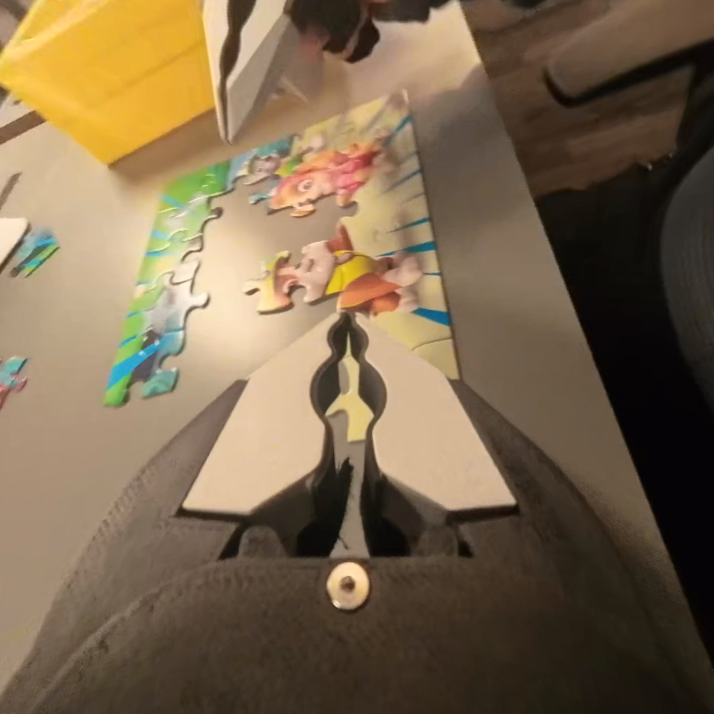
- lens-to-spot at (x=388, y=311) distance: 0.19 meters
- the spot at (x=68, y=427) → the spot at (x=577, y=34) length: 0.55 meters
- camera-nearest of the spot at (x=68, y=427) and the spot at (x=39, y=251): the spot at (x=68, y=427)
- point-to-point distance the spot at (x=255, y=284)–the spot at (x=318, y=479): 0.19 meters
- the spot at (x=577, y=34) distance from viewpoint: 0.33 meters
